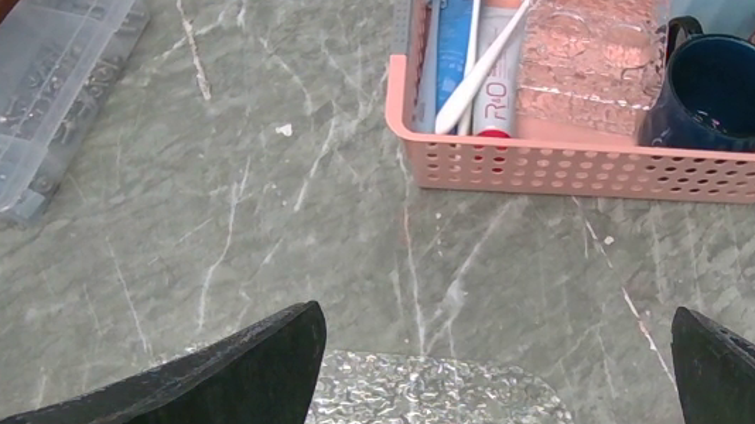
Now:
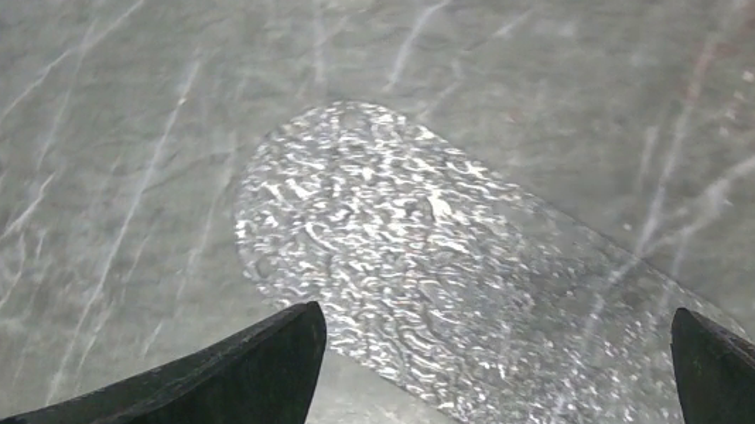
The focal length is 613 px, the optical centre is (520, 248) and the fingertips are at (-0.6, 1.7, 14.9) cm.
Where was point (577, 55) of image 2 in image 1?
[323, 252]
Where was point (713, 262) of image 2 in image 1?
[476, 335]
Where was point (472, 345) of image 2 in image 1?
out of view
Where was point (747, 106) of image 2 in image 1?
[446, 232]
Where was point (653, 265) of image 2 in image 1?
[437, 356]
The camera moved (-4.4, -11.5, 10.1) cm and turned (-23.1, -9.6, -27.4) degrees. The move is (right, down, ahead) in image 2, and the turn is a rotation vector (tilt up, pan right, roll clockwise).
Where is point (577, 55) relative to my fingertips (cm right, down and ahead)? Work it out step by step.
In image 1: (323, 252)
Lens distortion: small
Corrected for the turn = (323, 252) rotated by (23.1, 9.6, 27.4) degrees = (497, -72)
Disparity in y = -72 − 55 = -127 px
Pixels from centre = -72 − 248 = -320 px
Depth = (focal length × move down − pixels from centre × move ahead) / disparity = (613 × (-11.5) − (-320) × 10.1) / (-127) = (-7049.5 − (-3232)) / (-127) = -3817.5 / (-127) = 30.1 cm
Right of the camera = (x − centre x) × depth / focal length = (577 − 520) × 30.1 / 613 = 2.8 cm
Down from the camera = (y − centre y) × depth / focal length = (55 − 248) × 30.1 / 613 = -9.5 cm
Offset = (right, down, depth) − fingertips = (2.8, -9.5, 30.1) − (-0.6, 1.7, 14.9) = (3.4, -11.2, 15.2) cm
Is that point where the fingertips would close? no
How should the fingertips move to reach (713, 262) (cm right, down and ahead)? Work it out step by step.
In image 1: (476, 335)
Lens distortion: small
Corrected for the turn = (476, 335) rotated by (23.1, 9.6, 27.4) degrees = (601, 86)
Disparity in y = 86 − 262 = -176 px
Pixels from centre = 86 − 248 = -162 px
Depth = (focal length × move down − pixels from centre × move ahead) / disparity = (613 × (-11.5) − (-162) × 10.1) / (-176) = (-7049.5 − (-1636.2)) / (-176) = -5413.3 / (-176) = 30.8 cm
Right of the camera = (x − centre x) × depth / focal length = (713 − 520) × 30.8 / 613 = 9.7 cm
Down from the camera = (y − centre y) × depth / focal length = (262 − 248) × 30.8 / 613 = 0.7 cm
Offset = (right, down, depth) − fingertips = (9.7, 0.7, 30.8) − (-0.6, 1.7, 14.9) = (10.3, -1.0, 15.9) cm
Is that point where the fingertips would close? no
